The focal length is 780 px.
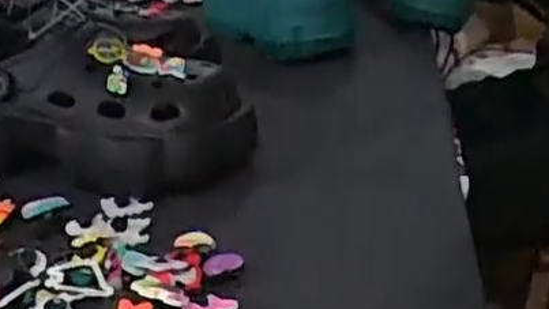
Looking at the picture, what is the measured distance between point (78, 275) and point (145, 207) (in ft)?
0.38

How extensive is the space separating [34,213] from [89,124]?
73mm

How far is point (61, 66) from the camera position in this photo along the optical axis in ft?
1.84

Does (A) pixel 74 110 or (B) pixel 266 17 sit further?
(B) pixel 266 17

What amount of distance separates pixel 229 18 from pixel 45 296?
58.1 cm

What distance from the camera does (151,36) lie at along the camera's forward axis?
730 millimetres

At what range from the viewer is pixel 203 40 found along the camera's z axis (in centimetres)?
73.9

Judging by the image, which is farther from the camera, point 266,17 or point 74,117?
point 266,17

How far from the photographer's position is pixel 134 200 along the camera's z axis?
21.83 inches

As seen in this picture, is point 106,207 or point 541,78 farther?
point 541,78

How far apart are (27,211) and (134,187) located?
0.08 metres

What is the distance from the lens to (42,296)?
426 millimetres

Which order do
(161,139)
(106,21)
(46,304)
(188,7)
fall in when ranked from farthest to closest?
(188,7)
(106,21)
(161,139)
(46,304)

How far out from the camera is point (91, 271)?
44.2cm

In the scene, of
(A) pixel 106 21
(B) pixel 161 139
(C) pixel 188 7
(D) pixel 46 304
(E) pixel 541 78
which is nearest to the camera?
(D) pixel 46 304

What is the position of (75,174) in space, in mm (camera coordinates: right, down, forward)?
(-147, 15, 577)

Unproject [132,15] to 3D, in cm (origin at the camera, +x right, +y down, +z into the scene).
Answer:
(-13.4, -13.2, 73.4)

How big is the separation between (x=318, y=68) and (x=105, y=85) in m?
0.34

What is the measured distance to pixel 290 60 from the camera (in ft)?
2.73

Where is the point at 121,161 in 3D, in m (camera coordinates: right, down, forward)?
(-0.110, 0.005, 0.564)

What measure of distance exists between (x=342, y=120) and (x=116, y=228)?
1.564 feet

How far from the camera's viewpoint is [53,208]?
553 mm

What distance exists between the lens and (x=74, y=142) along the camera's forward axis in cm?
56.0
